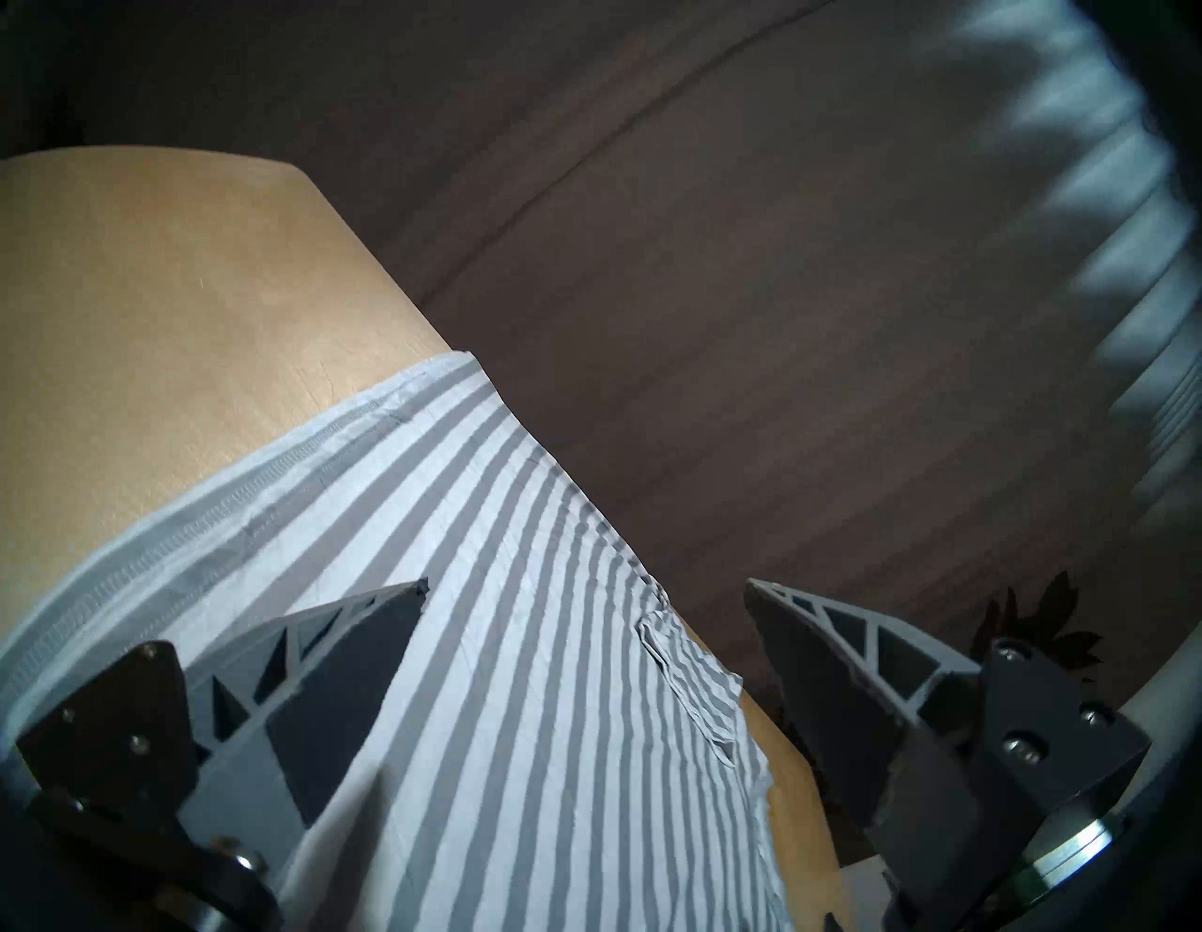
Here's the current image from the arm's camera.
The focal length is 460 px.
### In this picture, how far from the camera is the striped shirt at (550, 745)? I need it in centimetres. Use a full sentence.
The striped shirt at (550, 745) is at a depth of 28.1 cm.

